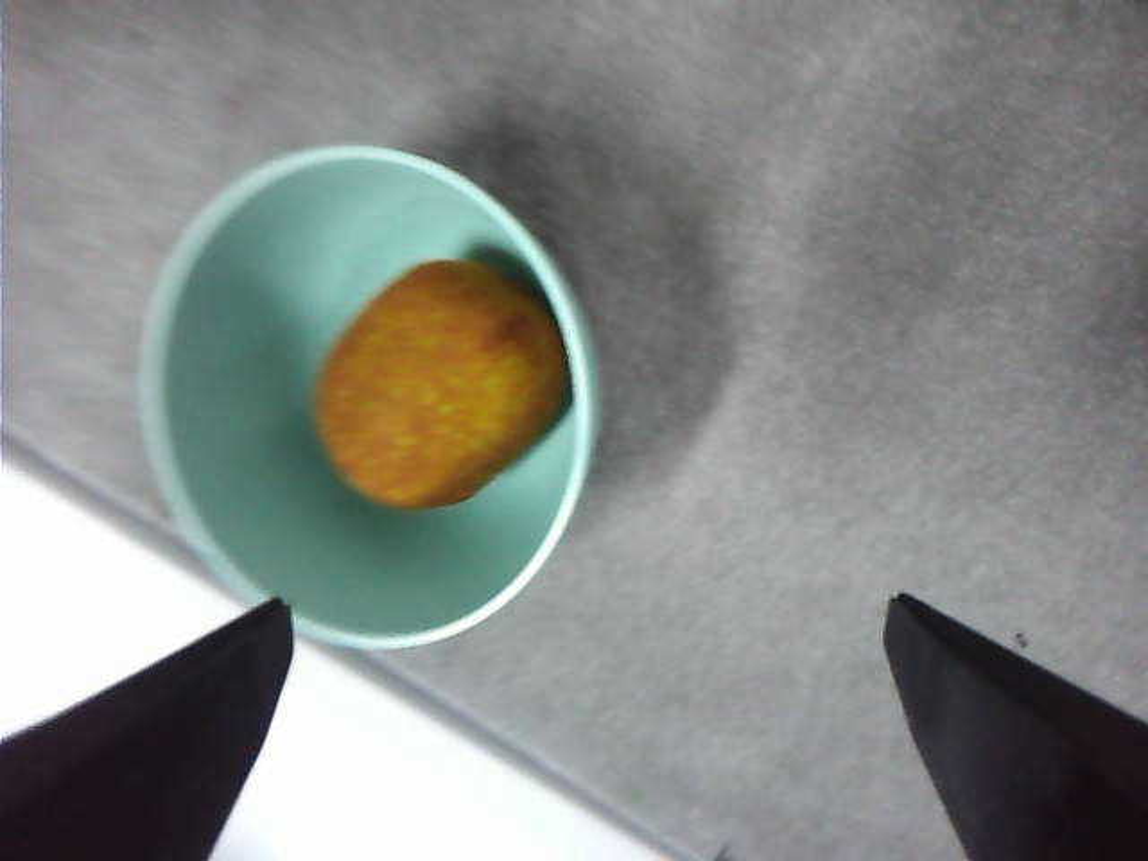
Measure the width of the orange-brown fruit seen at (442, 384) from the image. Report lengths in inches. 2.7
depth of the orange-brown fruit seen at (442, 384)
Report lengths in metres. 0.196
